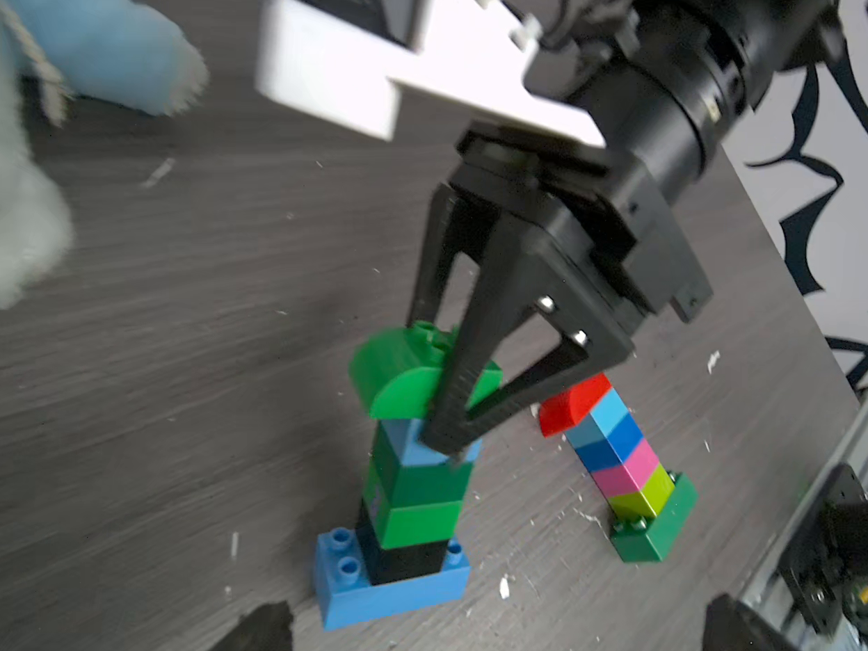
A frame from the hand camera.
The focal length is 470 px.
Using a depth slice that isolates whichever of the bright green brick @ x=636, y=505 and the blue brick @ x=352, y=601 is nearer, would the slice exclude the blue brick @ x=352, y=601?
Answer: no
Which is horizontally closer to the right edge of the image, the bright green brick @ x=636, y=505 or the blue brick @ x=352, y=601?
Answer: the bright green brick
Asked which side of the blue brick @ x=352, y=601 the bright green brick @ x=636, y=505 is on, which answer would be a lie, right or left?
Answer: left
